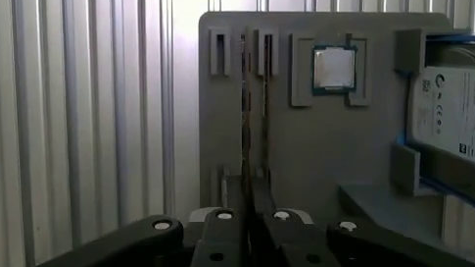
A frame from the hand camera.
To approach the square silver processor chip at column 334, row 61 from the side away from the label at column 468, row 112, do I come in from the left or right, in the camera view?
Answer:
left
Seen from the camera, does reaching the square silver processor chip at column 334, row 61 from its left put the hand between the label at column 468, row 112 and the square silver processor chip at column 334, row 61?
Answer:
no
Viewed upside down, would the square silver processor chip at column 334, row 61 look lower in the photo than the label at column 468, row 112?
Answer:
yes
